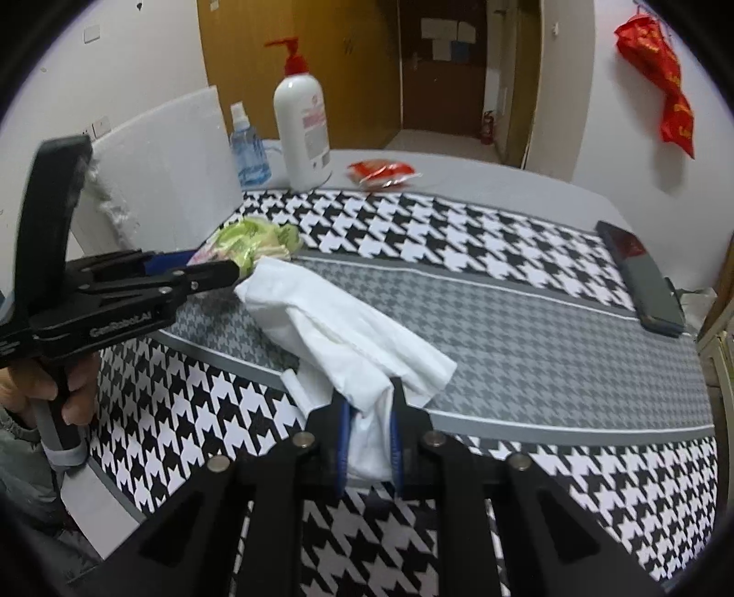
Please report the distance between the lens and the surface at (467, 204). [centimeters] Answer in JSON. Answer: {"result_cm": 27.7}
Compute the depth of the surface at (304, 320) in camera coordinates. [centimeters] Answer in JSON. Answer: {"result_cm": 12.1}
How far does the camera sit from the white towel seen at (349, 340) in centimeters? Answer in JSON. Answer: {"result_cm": 12.4}
